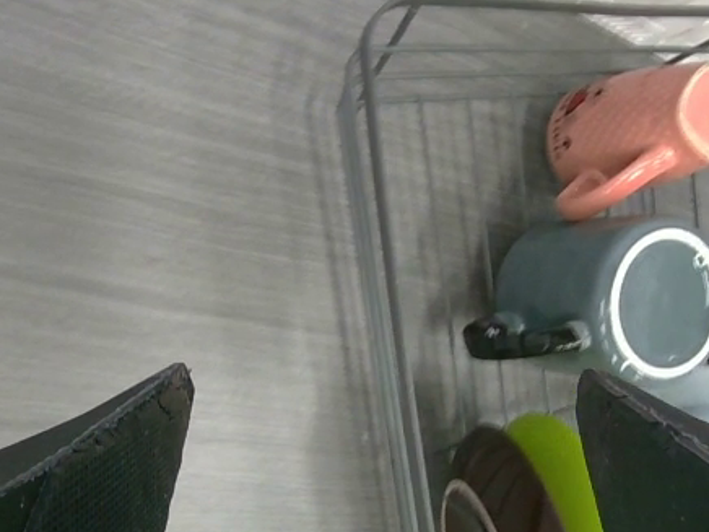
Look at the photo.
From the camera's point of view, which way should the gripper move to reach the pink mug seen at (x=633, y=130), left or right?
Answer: right
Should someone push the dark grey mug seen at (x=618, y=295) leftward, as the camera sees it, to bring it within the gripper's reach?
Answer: yes
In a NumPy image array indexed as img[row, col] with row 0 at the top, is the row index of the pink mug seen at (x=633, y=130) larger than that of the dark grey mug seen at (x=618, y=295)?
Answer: no
